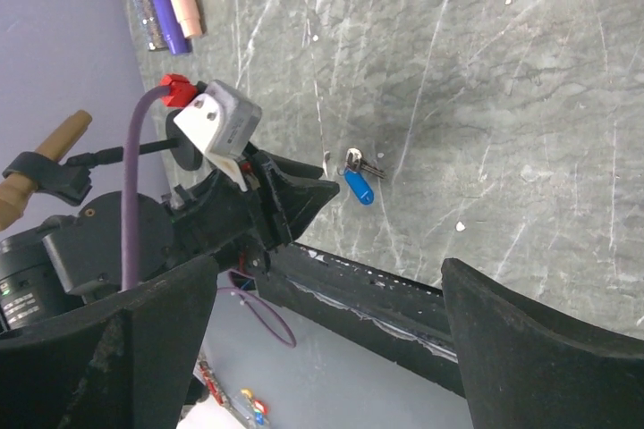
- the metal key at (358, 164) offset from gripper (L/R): 0.9 in right
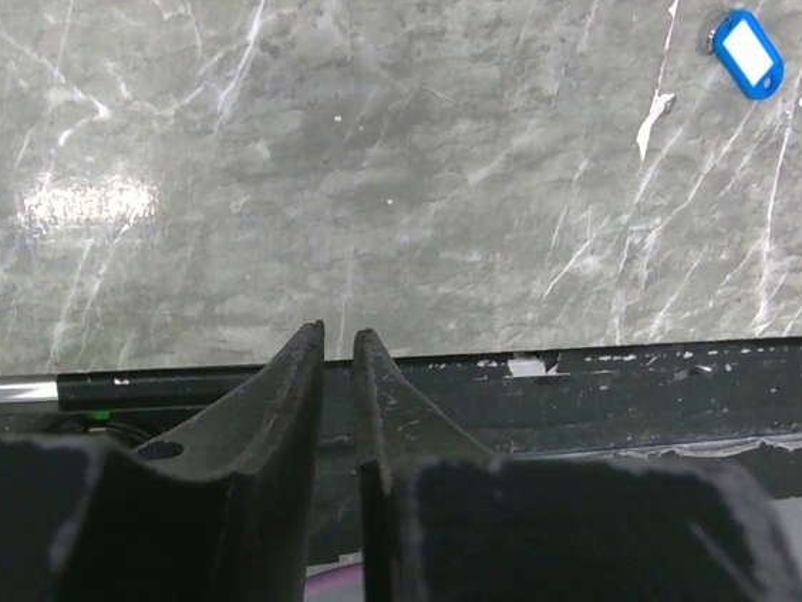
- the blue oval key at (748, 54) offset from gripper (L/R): 7.2 in right
